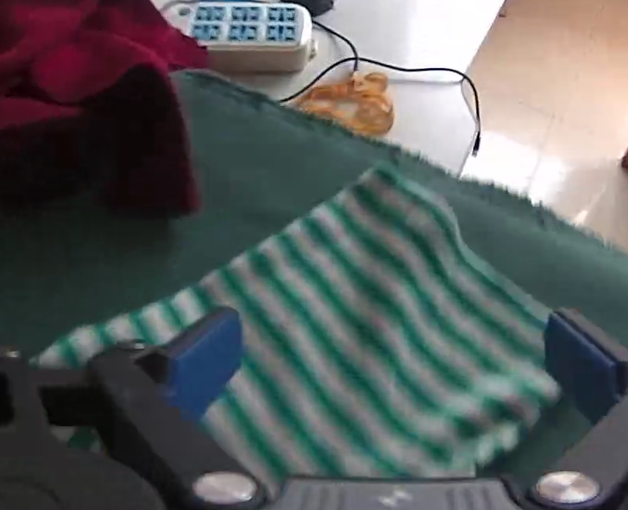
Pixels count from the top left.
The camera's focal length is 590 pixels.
Query: How far does the camera sit from the spot at pixel (620,27)? Answer in cm. Roughly is fine.
Result: Along the camera's viewing axis, the spot at pixel (620,27) is 190 centimeters out.
Query: Report the depth value at the spot at pixel (404,443). Answer in cm. Roughly is fine.
Result: The camera sees the spot at pixel (404,443) at a depth of 26 centimeters.
Query: Say the depth of the spot at pixel (34,162). Answer in cm. Roughly is fine.
Result: The spot at pixel (34,162) has a depth from the camera of 32 centimeters.
Query: Tell me the distance between the camera and the spot at pixel (429,393). Answer in cm. Roughly is fine.
Result: Along the camera's viewing axis, the spot at pixel (429,393) is 27 centimeters out.
Query: If I'm looking through this camera, how far away is the spot at pixel (440,22)? Answer in cm. Roughly is fine.
Result: The z-distance from the camera to the spot at pixel (440,22) is 63 centimeters.
Query: Please tell me the depth of the spot at pixel (284,147) as seen from the camera. Answer in cm. Roughly is fine.
Result: In camera coordinates, the spot at pixel (284,147) has a depth of 37 centimeters.
